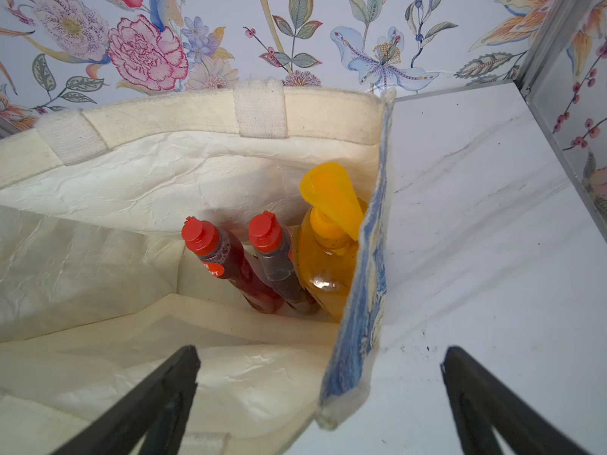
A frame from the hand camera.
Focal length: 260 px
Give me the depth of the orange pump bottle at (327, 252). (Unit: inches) Close to 8.3 in.
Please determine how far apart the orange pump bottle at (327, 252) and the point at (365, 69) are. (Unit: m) Around 0.459 m, point to point.
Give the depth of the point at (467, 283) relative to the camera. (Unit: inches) Roughly 14.0 in from the viewpoint.
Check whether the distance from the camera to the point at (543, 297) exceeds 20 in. Nope.
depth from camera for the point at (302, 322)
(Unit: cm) Somewhere near 36.2 cm.
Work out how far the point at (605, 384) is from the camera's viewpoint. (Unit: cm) 27.8 cm, roughly.
